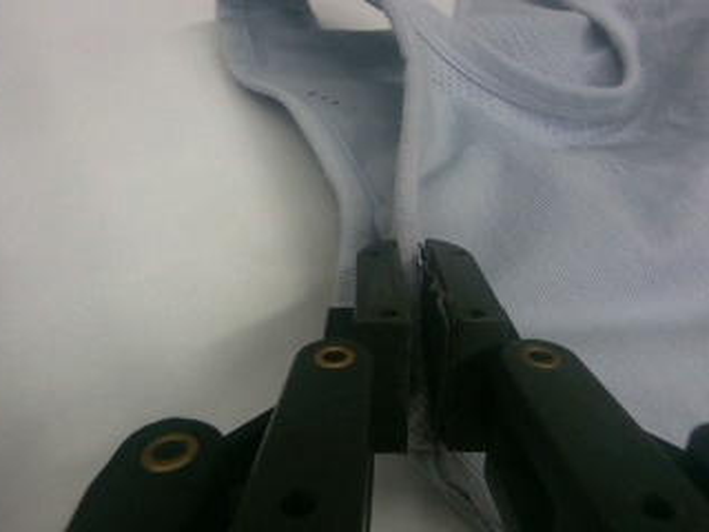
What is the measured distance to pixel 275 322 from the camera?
0.499 ft

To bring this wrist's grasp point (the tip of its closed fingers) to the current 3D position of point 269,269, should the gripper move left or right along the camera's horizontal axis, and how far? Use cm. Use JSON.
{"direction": "left", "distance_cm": 4.1}

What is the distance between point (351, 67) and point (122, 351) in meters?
0.133

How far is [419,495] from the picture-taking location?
11.8 centimetres

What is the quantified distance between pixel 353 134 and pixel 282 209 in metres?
0.038

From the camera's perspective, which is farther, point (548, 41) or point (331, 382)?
point (548, 41)

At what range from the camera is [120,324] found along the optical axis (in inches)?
5.79

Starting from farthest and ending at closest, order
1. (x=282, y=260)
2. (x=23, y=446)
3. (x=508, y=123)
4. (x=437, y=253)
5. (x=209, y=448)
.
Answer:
(x=508, y=123) > (x=282, y=260) > (x=23, y=446) > (x=437, y=253) > (x=209, y=448)

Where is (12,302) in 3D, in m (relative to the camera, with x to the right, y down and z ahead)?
(-0.104, 0.011, 0.148)

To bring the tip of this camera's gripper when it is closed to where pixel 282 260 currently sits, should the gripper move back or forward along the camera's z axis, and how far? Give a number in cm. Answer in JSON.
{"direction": "forward", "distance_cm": 5.0}

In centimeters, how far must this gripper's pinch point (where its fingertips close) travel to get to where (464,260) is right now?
2.0

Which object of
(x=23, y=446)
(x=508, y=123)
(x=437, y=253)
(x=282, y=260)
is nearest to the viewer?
(x=437, y=253)

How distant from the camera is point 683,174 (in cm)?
19.4

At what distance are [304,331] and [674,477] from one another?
0.368ft

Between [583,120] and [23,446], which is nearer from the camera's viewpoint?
[23,446]

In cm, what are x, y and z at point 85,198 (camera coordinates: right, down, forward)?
(-9.4, -2.4, 16.9)

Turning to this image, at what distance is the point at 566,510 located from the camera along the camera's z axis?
52 millimetres

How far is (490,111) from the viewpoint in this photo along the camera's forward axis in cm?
18.7

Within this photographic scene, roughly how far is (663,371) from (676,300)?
29mm

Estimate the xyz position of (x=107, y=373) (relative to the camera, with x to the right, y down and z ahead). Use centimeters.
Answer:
(-7.1, 3.1, 13.9)

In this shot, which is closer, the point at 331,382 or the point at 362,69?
the point at 331,382

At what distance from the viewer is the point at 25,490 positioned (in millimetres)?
123

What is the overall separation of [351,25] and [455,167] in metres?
0.107

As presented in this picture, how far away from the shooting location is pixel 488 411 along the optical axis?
7.7 centimetres

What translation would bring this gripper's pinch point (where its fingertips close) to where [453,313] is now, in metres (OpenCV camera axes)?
(0.004, 0.000, -0.032)

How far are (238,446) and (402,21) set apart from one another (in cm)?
14.8

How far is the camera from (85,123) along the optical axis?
187 mm
